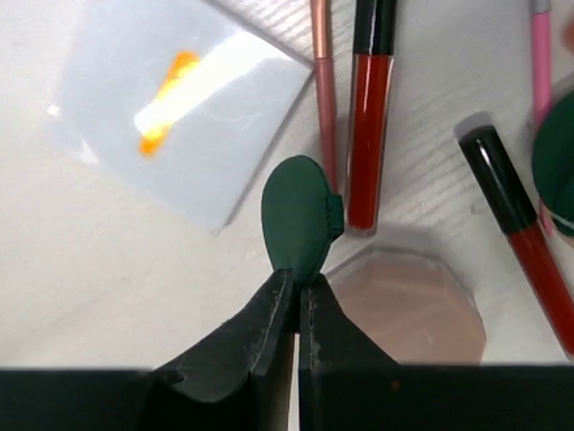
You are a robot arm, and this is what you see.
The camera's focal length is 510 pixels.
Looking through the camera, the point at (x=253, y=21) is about 173 mm away.
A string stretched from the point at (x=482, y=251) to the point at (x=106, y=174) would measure 146 mm.
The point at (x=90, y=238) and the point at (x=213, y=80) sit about 91 mm from each other.
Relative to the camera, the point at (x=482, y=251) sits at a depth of 192 mm.
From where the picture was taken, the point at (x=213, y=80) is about 174 mm away.
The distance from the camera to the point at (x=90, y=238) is 218 mm.
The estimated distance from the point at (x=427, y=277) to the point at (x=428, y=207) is 28 mm.
